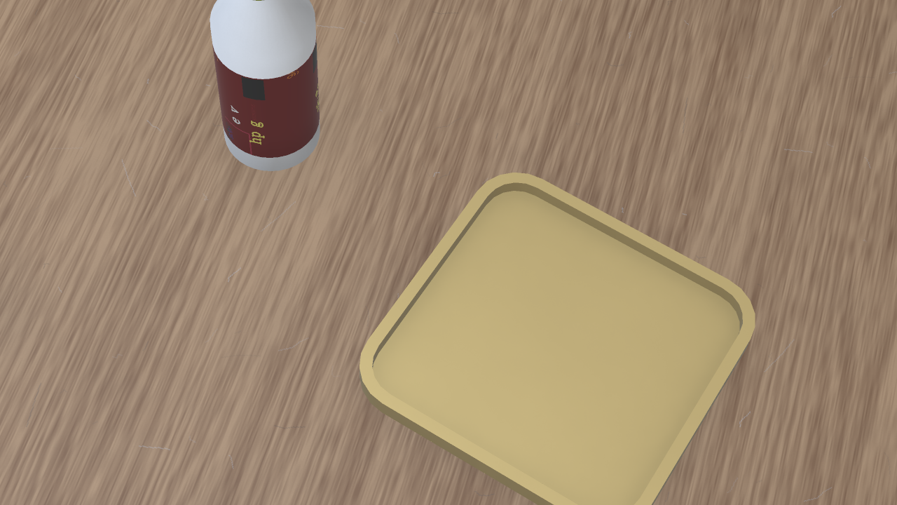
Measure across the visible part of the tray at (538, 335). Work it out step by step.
Actual span ~ 18.5 cm
Edges: (422, 267), (697, 430)
Span in pixels = sqrt((697 - 422)**2 + (430 - 267)**2) = 320 px
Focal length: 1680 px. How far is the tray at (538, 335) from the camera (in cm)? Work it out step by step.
Distance = focal length * actual span / span in pixels = 1680 * 18.5 / 320 = 97.1 cm
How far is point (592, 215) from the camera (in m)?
1.009
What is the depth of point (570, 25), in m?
1.096
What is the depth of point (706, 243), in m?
1.017
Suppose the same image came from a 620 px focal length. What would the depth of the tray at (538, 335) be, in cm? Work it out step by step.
Distance = focal length * actual span / span in pixels = 620 * 18.5 / 320 = 35.8 cm
